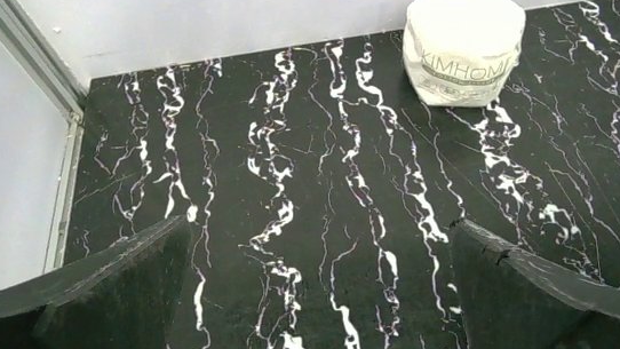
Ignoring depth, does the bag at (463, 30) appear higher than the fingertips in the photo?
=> yes
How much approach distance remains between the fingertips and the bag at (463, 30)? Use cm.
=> about 35.2 centimetres
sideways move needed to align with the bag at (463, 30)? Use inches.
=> 6.1 inches to the right
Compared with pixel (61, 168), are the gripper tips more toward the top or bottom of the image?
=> bottom
